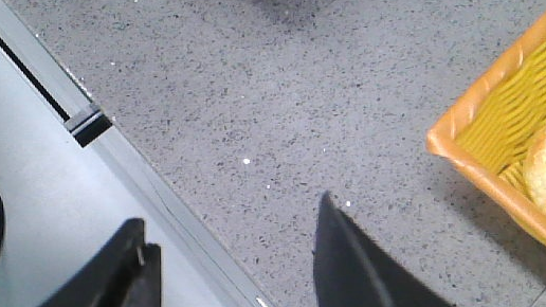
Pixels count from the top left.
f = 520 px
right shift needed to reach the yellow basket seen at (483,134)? yep
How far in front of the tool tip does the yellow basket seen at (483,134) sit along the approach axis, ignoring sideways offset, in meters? About 0.17 meters, forward only.
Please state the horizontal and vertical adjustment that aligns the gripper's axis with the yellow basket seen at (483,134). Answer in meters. The gripper should go 0.14 meters to the right and 0.04 meters down.
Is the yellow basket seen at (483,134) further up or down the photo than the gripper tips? The yellow basket seen at (483,134) is further up in the photo.
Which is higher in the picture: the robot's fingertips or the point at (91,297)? In the picture, the robot's fingertips appear higher than the point at (91,297).
